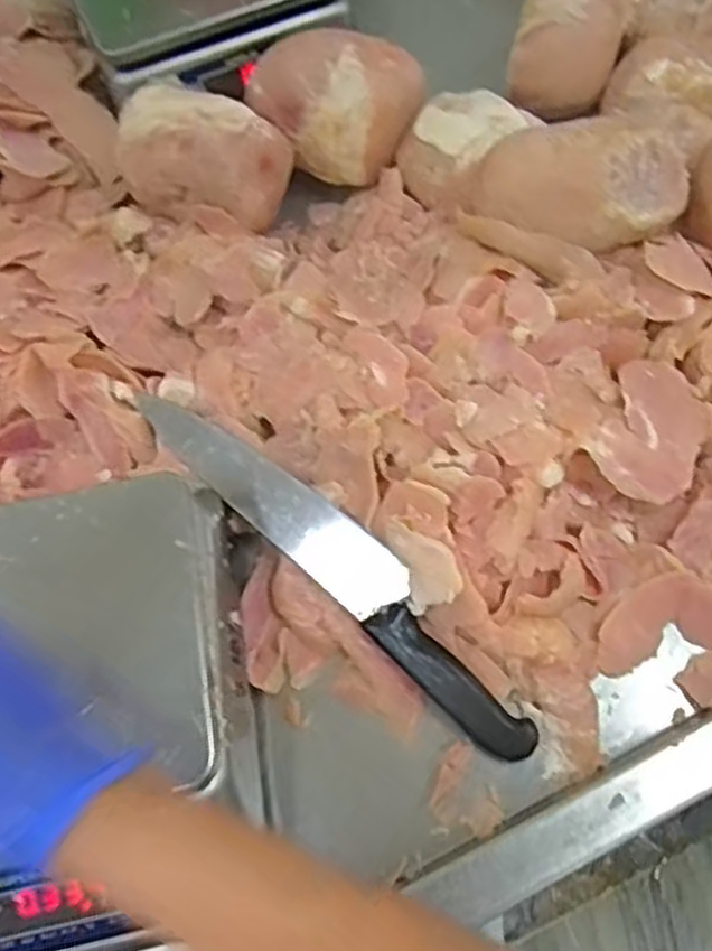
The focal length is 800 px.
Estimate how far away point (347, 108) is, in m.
0.645
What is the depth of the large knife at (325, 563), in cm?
56.2
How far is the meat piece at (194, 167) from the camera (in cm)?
65.7
